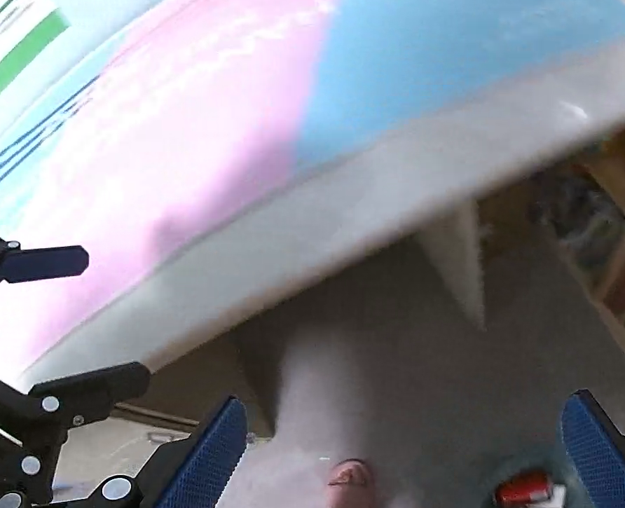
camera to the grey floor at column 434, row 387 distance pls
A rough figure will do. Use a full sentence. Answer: Relative to the camera, the grey floor at column 434, row 387 sits at a depth of 904 mm.
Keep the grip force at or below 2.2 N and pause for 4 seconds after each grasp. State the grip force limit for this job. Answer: The grip force limit is 2.2 N.
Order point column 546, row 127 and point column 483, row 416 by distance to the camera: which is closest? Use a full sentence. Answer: Looking at point column 546, row 127 and point column 483, row 416, the camera sits closer to point column 546, row 127.
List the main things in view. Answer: Pink and blue surface with a pale edge, floor, black and blue gripper parts, part of a foot, red object
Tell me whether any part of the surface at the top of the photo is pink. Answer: Yes, part of that surface is pink.
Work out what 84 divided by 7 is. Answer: 84 divided by 7 is 12.
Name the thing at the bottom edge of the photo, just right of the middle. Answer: Part of a person's bare foot
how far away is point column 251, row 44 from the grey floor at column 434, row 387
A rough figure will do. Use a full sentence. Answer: Going straight from the grey floor at column 434, row 387 to point column 251, row 44 covers 790 mm.
